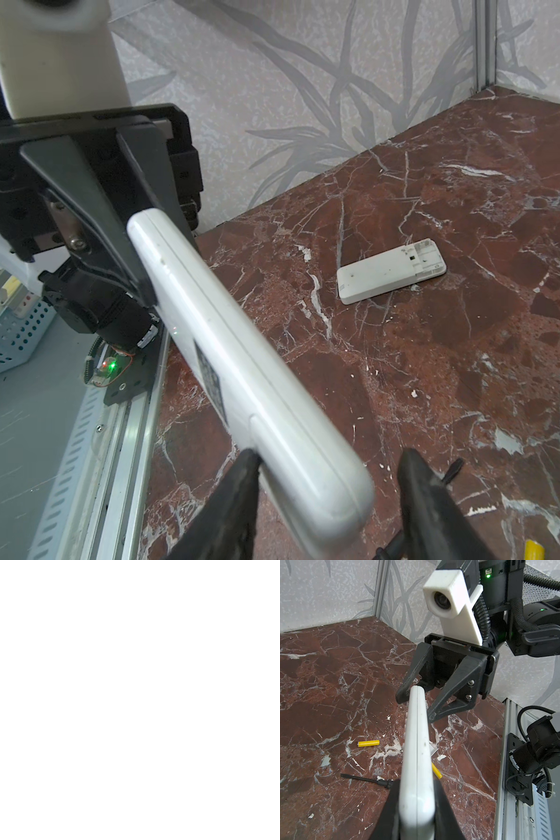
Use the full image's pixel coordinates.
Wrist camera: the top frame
Question: Compare the depth of pixel (x=12, y=212) and the back cover at (x=304, y=465). Which is farther?
Answer: pixel (x=12, y=212)

Question: Compare the depth of pixel (x=70, y=34) and pixel (x=6, y=264). Which is farther?
Answer: pixel (x=6, y=264)

Question: Compare the depth of pixel (x=54, y=75) and pixel (x=99, y=425). Which is farther?
Answer: pixel (x=99, y=425)

Question: Compare the depth of pixel (x=210, y=483) and pixel (x=358, y=150). Which is farther?
Answer: pixel (x=358, y=150)

Question: How far apart are pixel (x=210, y=483) and the back cover at (x=304, y=465) in real space, point to point (centimetres)?
Answer: 29.2 cm

